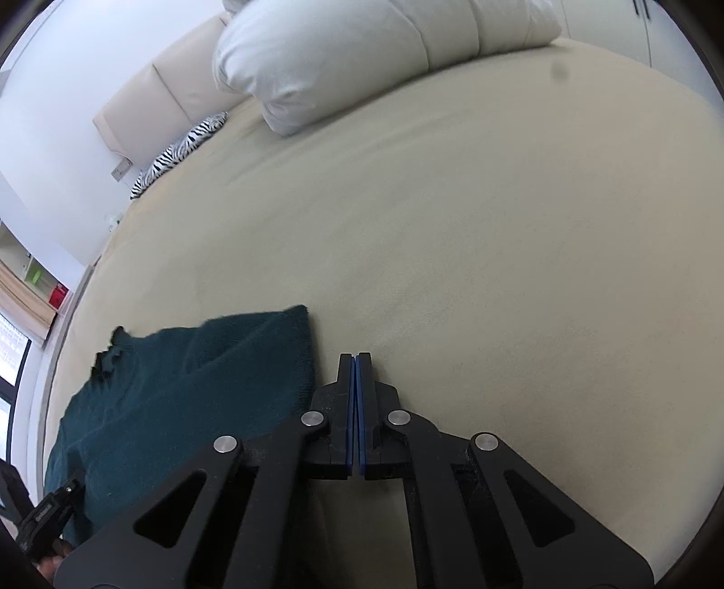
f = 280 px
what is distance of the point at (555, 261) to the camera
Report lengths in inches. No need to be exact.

5

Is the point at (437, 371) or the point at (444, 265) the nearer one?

point at (437, 371)

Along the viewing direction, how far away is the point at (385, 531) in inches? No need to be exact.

3

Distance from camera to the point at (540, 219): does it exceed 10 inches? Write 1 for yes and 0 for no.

0

